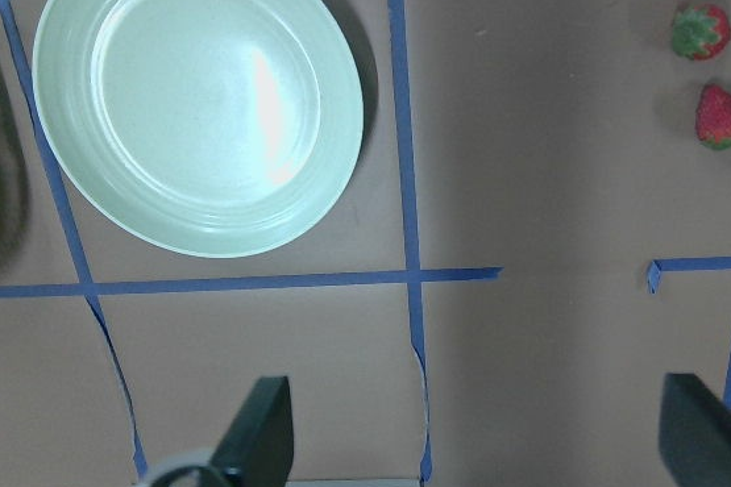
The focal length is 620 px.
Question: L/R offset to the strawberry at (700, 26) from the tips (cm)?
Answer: 13.4 to the right

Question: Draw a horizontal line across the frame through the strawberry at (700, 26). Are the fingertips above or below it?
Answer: below

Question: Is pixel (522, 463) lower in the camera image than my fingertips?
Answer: yes

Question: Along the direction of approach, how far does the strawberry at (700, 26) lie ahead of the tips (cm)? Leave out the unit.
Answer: 21.5

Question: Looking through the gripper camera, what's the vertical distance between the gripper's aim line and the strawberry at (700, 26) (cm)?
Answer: 11.6 up

